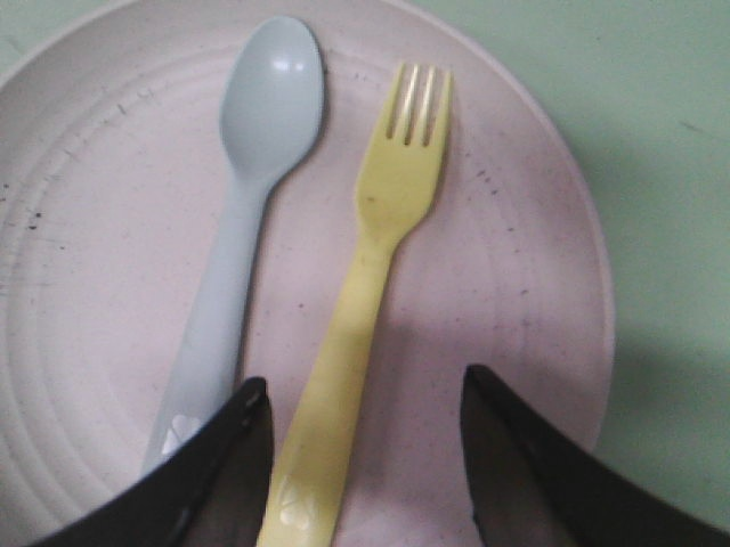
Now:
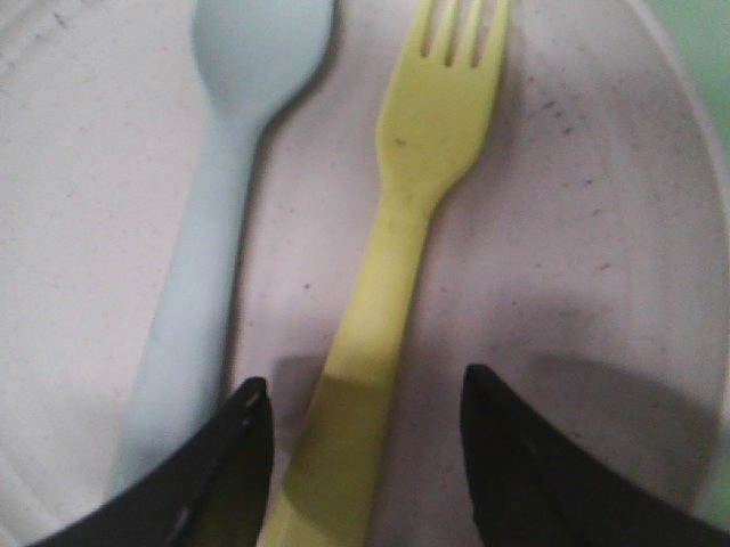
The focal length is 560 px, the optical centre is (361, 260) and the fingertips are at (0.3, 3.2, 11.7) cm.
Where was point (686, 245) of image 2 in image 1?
[577, 275]
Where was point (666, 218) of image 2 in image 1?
[563, 255]
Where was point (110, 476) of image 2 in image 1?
[147, 450]
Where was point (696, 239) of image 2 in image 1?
[583, 271]
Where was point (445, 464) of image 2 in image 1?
[406, 443]
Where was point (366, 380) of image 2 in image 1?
[344, 375]
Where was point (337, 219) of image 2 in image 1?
[324, 255]
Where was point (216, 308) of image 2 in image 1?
[232, 321]
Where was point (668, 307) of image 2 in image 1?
[567, 321]
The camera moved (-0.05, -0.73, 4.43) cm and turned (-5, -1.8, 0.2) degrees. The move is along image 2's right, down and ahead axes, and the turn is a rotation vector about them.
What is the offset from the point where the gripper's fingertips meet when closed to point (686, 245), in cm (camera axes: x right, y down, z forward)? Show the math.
In image 1: (577, 275)
Lens distortion: small
With the camera's turn undone = (577, 275) rotated by (5, 1.8, -0.2) degrees = (598, 225)
Parallax in x = 598 - 686 = -88 px
Pixels from centre = 598 - 361 = 237 px
Depth = (focal length × move right - pixels from centre × move ahead) / parallax = (560 × (-0.05) - 237 × 4.43) / (-88) = (-28 - 1049.91) / (-88) = -1077.91 / (-88) = 12.2 cm
Right of the camera = (x - centre x) × depth / focal length = (686 - 361) × 12.2 / 560 = 7.1 cm
Down from the camera = (y - centre y) × depth / focal length = (245 - 260) × 12.2 / 560 = -0.3 cm
Offset = (right, down, depth) - fingertips = (7.1, -0.3, 12.2) - (0.3, 3.2, 11.7) = (6.8, -3.5, 0.5) cm
Between the fingers? no
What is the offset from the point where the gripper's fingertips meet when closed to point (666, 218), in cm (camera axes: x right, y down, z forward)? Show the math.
In image 1: (563, 255)
Lens distortion: small
With the camera's turn undone = (563, 255) rotated by (5, 1.8, -0.2) degrees = (584, 205)
Parallax in x = 584 - 666 = -82 px
Pixels from centre = 584 - 361 = 223 px
Depth = (focal length × move right - pixels from centre × move ahead) / parallax = (560 × (-0.05) - 223 × 4.43) / (-82) = (-28 - 987.89) / (-82) = -1015.89 / (-82) = 12.4 cm
Right of the camera = (x - centre x) × depth / focal length = (666 - 361) × 12.4 / 560 = 6.8 cm
Down from the camera = (y - centre y) × depth / focal length = (218 - 260) × 12.4 / 560 = -0.9 cm
Offset = (right, down, depth) - fingertips = (6.8, -0.9, 12.4) - (0.3, 3.2, 11.7) = (6.5, -4.1, 0.7) cm
Between the fingers? no
